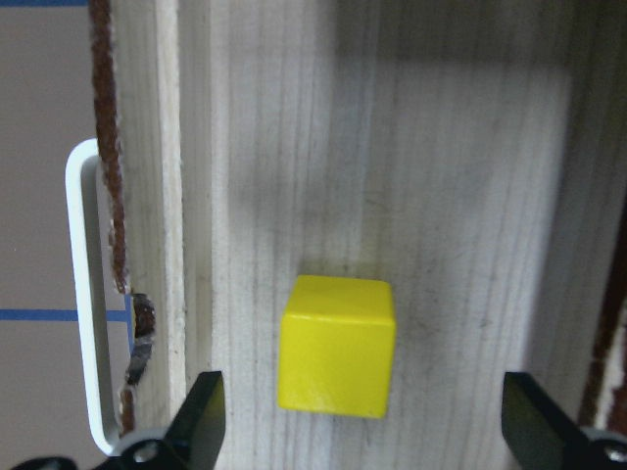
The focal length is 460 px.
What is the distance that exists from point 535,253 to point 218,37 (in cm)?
17.7

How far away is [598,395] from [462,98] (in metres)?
0.133

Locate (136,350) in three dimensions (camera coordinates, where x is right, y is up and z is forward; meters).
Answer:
(-0.075, -0.047, 0.185)

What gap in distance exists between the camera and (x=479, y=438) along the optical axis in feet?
0.809

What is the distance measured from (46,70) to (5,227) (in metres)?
0.127

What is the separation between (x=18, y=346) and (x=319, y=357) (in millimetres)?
326

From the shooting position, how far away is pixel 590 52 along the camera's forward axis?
196 mm

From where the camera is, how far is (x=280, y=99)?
0.207 metres

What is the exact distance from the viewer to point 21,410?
403 mm

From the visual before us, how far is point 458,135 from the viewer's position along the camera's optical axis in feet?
0.681

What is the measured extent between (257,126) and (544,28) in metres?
0.131

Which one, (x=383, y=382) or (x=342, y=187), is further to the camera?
(x=342, y=187)

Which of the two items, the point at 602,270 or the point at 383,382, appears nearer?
the point at 383,382

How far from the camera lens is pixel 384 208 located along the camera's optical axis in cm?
21.8

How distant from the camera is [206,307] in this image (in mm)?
225

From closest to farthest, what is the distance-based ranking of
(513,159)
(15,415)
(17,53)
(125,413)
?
(125,413) < (513,159) < (17,53) < (15,415)

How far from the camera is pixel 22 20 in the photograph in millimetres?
312

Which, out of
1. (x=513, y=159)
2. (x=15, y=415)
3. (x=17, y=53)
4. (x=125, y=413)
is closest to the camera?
(x=125, y=413)

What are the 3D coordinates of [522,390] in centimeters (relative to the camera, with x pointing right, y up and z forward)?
(5.4, -4.2, 12.3)

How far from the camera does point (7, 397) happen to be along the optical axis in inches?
15.71

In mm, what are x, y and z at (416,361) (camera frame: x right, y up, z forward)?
(49, -66, 237)

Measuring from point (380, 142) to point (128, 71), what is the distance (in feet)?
0.357

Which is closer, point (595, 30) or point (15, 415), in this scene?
point (595, 30)
